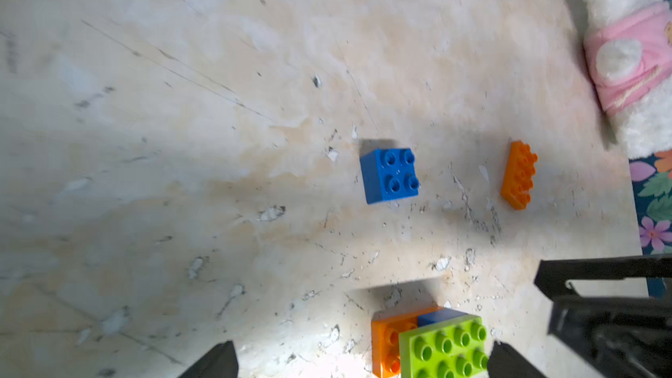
(1) Pick the item nearer the photo's left edge: the orange oblong brick @ (519, 170) or the blue brick @ (392, 182)?
Solution: the blue brick
(2) If a fog effect that thickens with distance were added to this image, which of the blue brick @ (392, 182) or the orange oblong brick @ (519, 170) would look more washed out?
Solution: the orange oblong brick
(3) From the camera's viewpoint, should the orange oblong brick @ (519, 170) be moved right or left to close the sideways gap to the blue brick @ (392, 182)?
Solution: left
(4) If this were one lens of a stereo pair, which would show the larger disparity between left and right images: the lime-green brick @ (432, 370) or the orange oblong brick @ (519, 170)?
Solution: the lime-green brick
(5) For a loop over y counting up from 0 in top-left-origin pixel coordinates, which is reached first, the lime-green brick @ (432, 370) or the orange oblong brick @ (519, 170)?
Solution: the orange oblong brick
